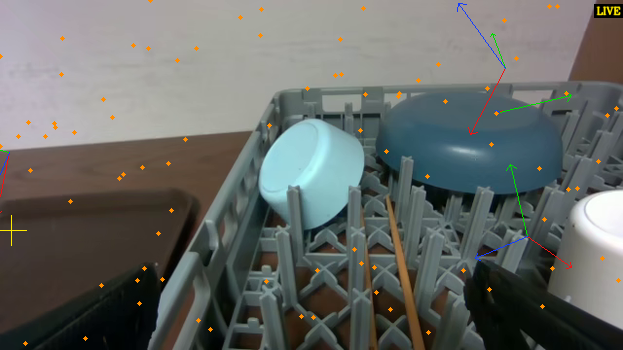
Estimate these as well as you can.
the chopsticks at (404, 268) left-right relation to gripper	right
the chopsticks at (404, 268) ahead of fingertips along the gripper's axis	150mm
